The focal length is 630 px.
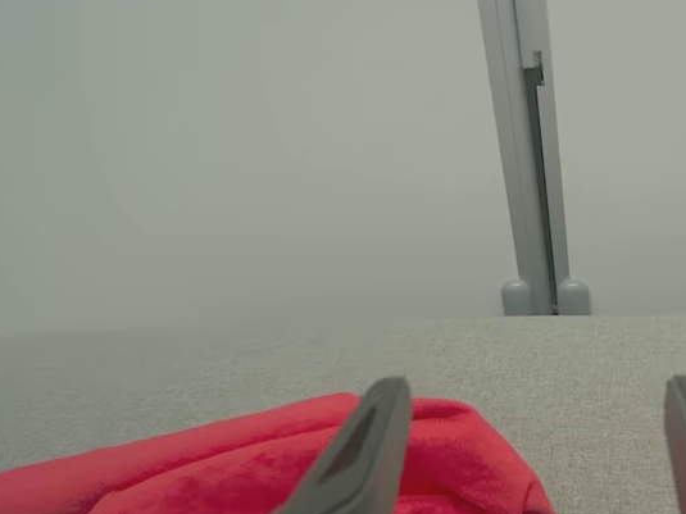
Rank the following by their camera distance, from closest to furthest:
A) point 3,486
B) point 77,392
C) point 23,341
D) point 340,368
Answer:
point 3,486 < point 340,368 < point 77,392 < point 23,341

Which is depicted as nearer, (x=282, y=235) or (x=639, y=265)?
(x=639, y=265)

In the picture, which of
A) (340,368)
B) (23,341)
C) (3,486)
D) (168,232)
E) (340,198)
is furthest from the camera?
(168,232)

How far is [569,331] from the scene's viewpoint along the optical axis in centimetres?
41.1

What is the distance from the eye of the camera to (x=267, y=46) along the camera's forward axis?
0.782 m

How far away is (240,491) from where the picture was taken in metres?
0.231

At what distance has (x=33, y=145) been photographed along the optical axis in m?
0.987

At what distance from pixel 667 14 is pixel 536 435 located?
18.61 inches

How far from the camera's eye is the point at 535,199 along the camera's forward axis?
2.392ft

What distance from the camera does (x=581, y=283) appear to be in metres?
0.739

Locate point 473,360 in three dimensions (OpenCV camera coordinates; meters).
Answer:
(0.081, 0.066, 0.401)

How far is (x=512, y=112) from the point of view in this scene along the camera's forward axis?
69.4 cm

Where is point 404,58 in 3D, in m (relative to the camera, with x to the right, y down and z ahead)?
(0.068, -0.212, 0.719)

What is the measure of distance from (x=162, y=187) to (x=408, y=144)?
0.350 metres

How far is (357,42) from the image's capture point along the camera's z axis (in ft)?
2.411

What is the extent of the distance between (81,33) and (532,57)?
533 millimetres

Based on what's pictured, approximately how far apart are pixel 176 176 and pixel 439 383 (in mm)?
618

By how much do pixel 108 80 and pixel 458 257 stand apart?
1.534 feet

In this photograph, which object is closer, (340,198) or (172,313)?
(340,198)

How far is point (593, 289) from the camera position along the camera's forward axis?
736mm

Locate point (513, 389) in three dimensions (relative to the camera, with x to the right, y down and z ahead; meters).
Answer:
(0.097, 0.077, 0.358)

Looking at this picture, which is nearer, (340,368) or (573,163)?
(340,368)

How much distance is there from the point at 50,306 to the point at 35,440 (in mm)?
733
